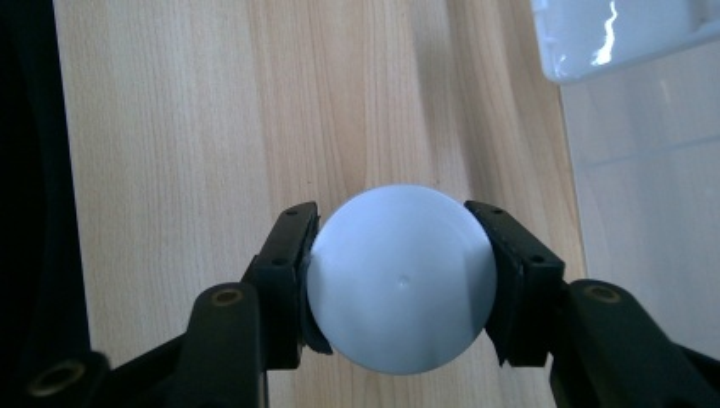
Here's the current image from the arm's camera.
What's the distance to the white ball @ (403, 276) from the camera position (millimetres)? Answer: 78 millimetres
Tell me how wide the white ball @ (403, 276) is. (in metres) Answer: 0.040 metres
